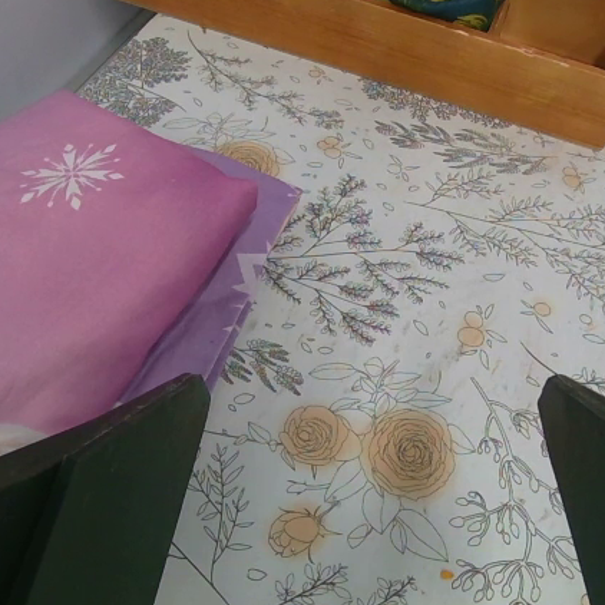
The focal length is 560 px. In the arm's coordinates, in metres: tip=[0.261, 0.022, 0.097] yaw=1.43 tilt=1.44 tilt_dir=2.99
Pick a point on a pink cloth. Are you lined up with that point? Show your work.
Pink cloth: pixel (75, 228)
Going straight down, the gripper lands at: (351, 484)
Gap right in the image ≈ -0.115 m
Gap up in the image ≈ 0.082 m
Image right, in the arm's axes = (cos(yaw), sin(yaw)) = (cos(1.43), sin(1.43)) = (0.140, 0.990)
Image up, in the arm's axes = (-sin(yaw), cos(yaw)) = (-0.990, 0.140)
Move = gap right × image right + gap up × image up = -0.115 × (0.140, 0.990) + 0.082 × (-0.990, 0.140) = (-0.097, -0.102) m
Target = tip + move = (0.261, 0.022) + (-0.097, -0.102) = (0.164, -0.080) m
Length of the move = √((-0.097)² + (-0.102)²) = 0.141 m
Lined up (within 0.02 m)? 0.141 ≥ 0.02, so no
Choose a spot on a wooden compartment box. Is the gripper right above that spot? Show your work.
Wooden compartment box: pixel (556, 63)
Going straight down, the gripper lands at: (351, 484)
Gap right in the image ≈ 0.104 m
Gap up in the image ≈ 0.222 m
Image right, in the arm's axes = (cos(yaw), sin(yaw)) = (cos(1.43), sin(1.43)) = (0.140, 0.990)
Image up, in the arm's axes = (-sin(yaw), cos(yaw)) = (-0.990, 0.140)
Move = gap right × image right + gap up × image up = 0.104 × (0.140, 0.990) + 0.222 × (-0.990, 0.140) = (-0.205, 0.134) m
Target = tip + move = (0.261, 0.022) + (-0.205, 0.134) = (0.056, 0.156) m
Length of the move = √((-0.205)² + 0.134²) = 0.245 m
Lined up (within 0.02 m)? 0.245 ≥ 0.02, so no
